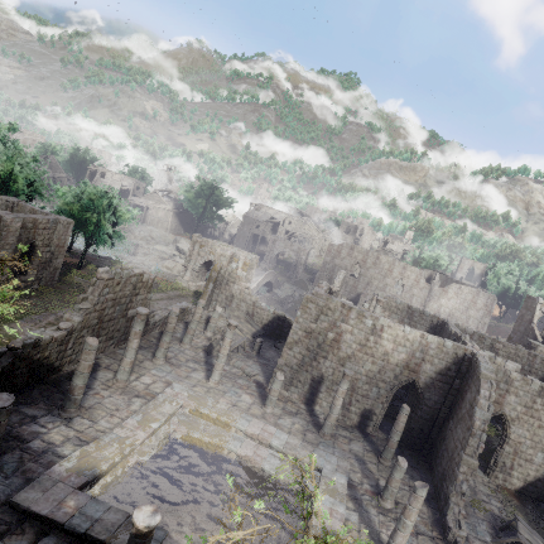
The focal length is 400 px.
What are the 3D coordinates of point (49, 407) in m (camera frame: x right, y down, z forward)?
(-9.08, 5.61, 18.10)

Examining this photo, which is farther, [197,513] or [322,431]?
[322,431]

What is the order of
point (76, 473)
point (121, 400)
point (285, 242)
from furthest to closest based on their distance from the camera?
point (285, 242), point (121, 400), point (76, 473)

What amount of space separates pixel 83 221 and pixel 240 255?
1552 cm

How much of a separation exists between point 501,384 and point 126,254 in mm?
61821

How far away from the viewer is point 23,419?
665 inches

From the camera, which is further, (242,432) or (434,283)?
(434,283)

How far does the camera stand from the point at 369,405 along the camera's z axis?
24288mm

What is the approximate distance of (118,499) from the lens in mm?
14828

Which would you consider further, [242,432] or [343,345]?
[343,345]

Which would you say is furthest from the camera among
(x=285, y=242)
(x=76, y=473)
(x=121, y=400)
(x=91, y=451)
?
(x=285, y=242)

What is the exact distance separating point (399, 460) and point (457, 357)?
7.90 metres

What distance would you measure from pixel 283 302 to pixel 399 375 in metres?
42.5

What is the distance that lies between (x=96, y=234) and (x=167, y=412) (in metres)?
26.4

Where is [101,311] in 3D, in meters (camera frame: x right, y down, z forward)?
(-8.57, 2.00, 21.90)

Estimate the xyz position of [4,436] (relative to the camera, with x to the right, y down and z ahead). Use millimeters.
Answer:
(-9456, 5876, 15827)

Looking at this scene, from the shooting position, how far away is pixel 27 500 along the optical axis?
1316 centimetres

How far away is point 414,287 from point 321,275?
16663 mm

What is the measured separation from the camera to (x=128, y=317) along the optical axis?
24.6 metres

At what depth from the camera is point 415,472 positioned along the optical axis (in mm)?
21444

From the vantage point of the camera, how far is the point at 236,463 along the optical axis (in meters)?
18.3

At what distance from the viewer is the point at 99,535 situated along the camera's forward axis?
41.0ft

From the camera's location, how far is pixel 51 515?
42.2 ft
